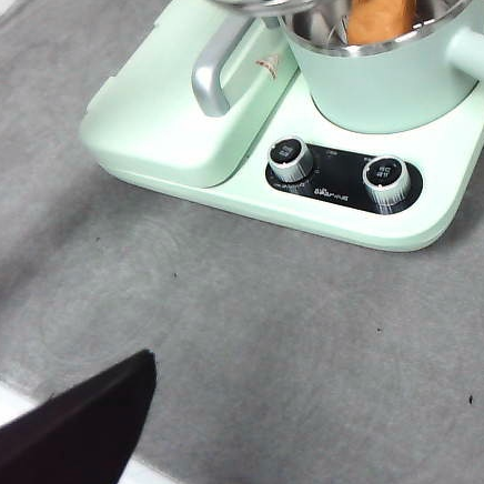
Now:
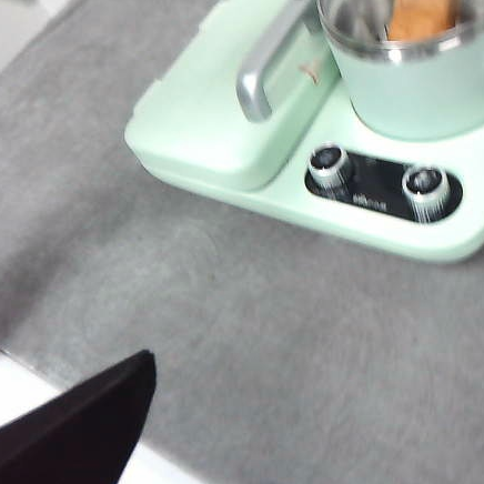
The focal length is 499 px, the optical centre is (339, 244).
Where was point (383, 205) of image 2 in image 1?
[345, 198]
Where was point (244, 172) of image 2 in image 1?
[203, 168]
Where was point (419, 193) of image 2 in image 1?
[379, 185]
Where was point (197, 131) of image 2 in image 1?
[154, 126]
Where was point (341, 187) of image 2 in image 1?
[302, 180]
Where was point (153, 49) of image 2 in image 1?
[108, 45]
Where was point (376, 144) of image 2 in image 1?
[337, 137]
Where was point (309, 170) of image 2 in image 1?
[269, 164]
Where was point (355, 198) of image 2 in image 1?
[317, 191]
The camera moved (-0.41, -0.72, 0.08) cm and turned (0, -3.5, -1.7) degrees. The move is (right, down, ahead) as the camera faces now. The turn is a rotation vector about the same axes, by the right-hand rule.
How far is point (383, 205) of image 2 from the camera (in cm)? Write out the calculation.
Match in image 1: (345, 198)
Lens distortion: small
Without the rotation = (345, 198) rotated by (0, 3.5, 1.7) degrees = (377, 199)
Shift in x = 377 - 383 = -6 px, too small to triangulate
Depth ≈ 38.8 cm
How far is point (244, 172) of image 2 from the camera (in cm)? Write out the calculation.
Match in image 1: (203, 168)
Lens distortion: small
Without the rotation = (203, 168) rotated by (0, 3.5, 1.7) degrees = (238, 166)
Shift in x = 238 - 244 = -6 px, too small to triangulate
Depth ≈ 42.0 cm
